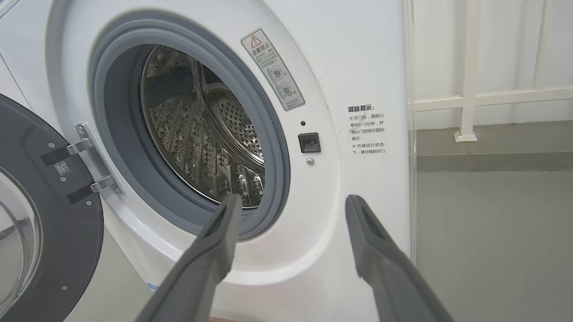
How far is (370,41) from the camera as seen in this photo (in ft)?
0.62

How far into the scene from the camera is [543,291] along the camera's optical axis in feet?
1.59

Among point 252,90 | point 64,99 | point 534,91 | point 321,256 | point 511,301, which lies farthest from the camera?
point 534,91

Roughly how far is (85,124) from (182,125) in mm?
232

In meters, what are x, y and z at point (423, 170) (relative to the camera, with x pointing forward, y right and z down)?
(0.878, 0.461, 0.033)

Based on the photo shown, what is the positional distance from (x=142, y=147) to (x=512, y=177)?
39.37 inches

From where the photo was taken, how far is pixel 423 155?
34.08 inches

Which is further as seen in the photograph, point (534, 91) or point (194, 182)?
point (534, 91)

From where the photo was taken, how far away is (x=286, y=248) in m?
0.36

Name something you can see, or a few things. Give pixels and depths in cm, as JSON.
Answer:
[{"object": "white railing", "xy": [470, 64], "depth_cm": 73.1}, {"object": "door", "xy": [8, 224], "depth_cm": 34.1}]

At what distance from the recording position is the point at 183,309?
0.190 feet

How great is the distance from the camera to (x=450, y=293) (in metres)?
0.52

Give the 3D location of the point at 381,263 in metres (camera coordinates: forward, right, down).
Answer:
(0.068, 0.025, 0.027)

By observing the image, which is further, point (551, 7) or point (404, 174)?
point (551, 7)

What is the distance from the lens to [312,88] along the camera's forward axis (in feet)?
0.78

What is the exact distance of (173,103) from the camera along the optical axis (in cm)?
59.7

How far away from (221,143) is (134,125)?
0.878 feet

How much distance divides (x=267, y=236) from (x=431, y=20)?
0.79m
